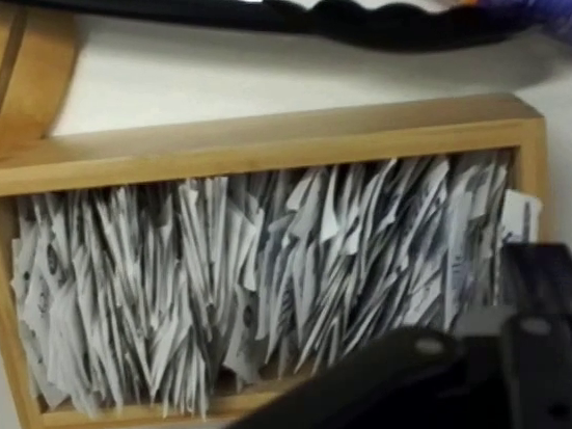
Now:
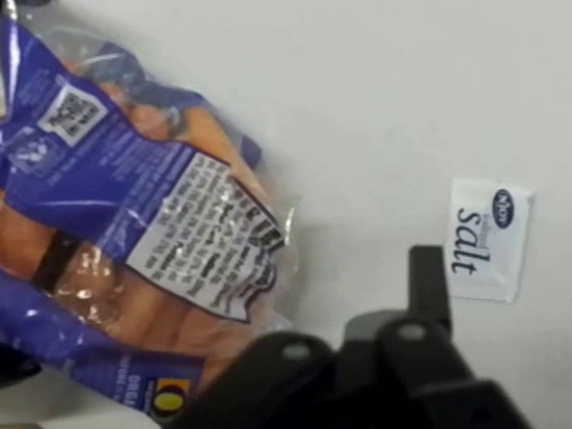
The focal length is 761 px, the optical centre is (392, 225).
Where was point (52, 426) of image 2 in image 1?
[524, 94]
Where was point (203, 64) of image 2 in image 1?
out of view
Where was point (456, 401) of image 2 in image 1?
on the gripper
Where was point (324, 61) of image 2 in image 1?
out of view
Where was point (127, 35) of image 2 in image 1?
out of view
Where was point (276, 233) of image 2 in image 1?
out of view
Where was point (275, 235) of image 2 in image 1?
out of view
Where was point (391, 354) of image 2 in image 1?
on the gripper
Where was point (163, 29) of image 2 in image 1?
out of view
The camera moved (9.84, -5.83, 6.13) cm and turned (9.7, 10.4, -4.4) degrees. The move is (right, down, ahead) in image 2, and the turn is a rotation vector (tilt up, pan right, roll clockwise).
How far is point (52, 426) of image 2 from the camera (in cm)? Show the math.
In image 1: (524, 94)
Lens distortion: small
With the camera's turn undone = (524, 94) rotated by (-9.7, -10.4, 4.4) degrees = (388, 230)
Parallax in x = 388 − 52 = 336 px
Pixels from centre = 388 − 392 = -4 px
Depth = (focal length × move right − pixels from centre × move ahead) ÷ parallax = (761 × 9.84 − (-4) × 6.13) ÷ 336 = (7488.24 − (-24.52)) ÷ 336 = 7512.76 ÷ 336 = 22.4 cm
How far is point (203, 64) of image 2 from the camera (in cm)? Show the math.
In image 1: out of view, so can't triangulate
Estimated depth ≈ 21.9 cm
